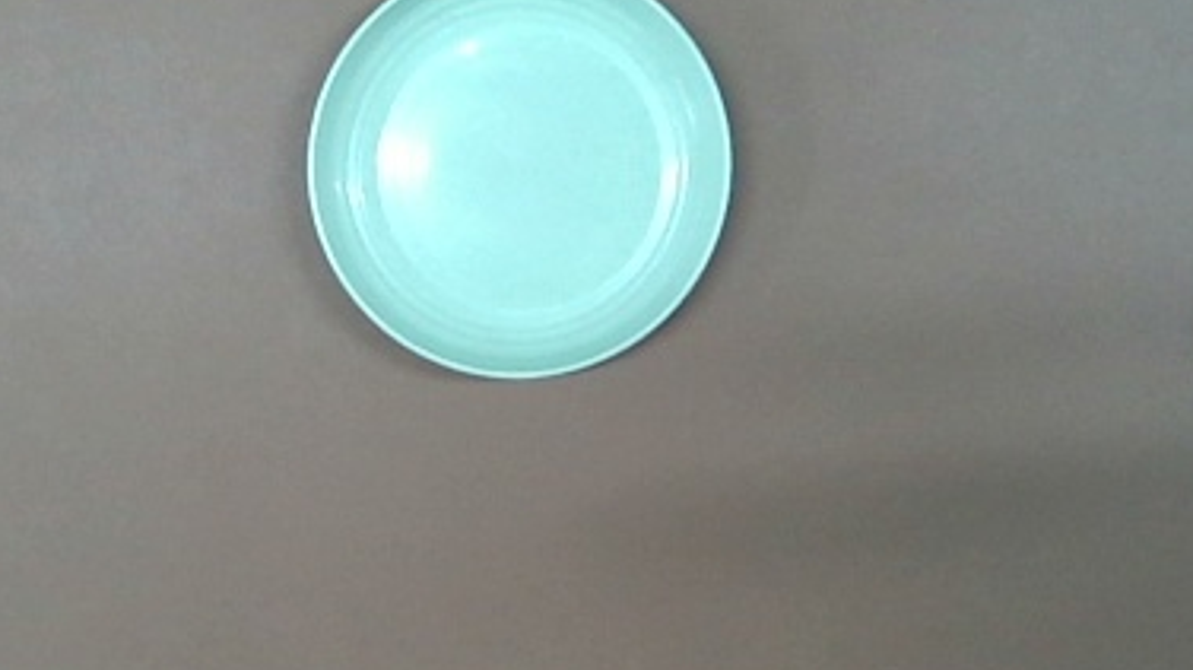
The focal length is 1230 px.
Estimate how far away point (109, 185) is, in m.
0.619
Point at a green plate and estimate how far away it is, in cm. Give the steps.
Pixel: (518, 134)
Endpoints: (309, 165), (728, 165)
Apparent size = 728 - 309 = 419 px
Actual size: about 19.9 cm
Distance = focal length * actual size / apparent size = 1230 * 19.9 / 419 = 58.4 cm
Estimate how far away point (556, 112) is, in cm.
59.9
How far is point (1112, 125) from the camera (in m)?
0.591
